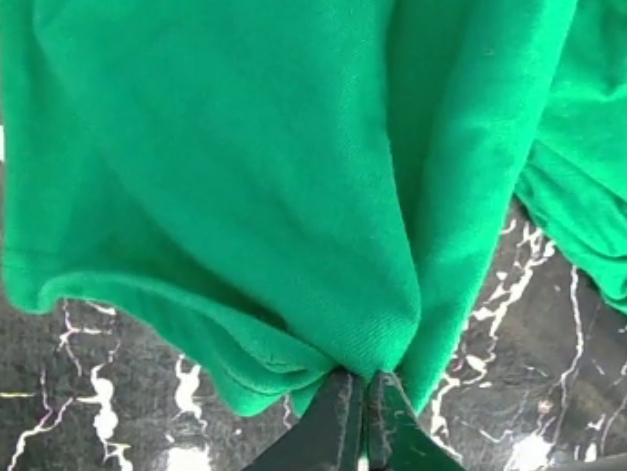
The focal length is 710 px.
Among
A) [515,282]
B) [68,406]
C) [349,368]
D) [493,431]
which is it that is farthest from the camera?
[493,431]

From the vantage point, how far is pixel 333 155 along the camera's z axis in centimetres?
16.9

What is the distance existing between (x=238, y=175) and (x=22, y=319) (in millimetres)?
128

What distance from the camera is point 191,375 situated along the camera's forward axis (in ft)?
0.963

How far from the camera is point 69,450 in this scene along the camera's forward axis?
0.948ft

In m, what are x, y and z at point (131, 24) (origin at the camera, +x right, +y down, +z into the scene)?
(-0.047, -0.054, 0.192)

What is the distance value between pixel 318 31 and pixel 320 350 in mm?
81

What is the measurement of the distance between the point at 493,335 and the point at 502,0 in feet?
0.666

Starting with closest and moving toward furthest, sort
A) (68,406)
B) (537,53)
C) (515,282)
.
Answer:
(537,53)
(68,406)
(515,282)

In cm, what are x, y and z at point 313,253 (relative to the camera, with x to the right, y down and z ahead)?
(0.0, 0.4, 16.2)

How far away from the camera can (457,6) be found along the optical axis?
0.607 ft

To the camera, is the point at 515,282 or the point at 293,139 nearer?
the point at 293,139

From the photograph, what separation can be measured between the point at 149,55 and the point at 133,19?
0.011 meters

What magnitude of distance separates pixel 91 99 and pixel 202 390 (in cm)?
14.6

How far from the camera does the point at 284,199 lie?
6.78 inches

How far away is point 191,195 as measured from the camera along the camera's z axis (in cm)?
18.3

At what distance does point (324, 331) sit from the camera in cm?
14.7

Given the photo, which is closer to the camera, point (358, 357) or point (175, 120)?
point (358, 357)

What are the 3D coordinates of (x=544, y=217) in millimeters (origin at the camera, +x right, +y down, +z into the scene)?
(102, -8, 308)

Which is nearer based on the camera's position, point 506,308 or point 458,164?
point 458,164

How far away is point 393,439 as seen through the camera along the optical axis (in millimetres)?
99

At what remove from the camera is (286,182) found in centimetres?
17.3

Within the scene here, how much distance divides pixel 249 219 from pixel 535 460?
11.39 inches
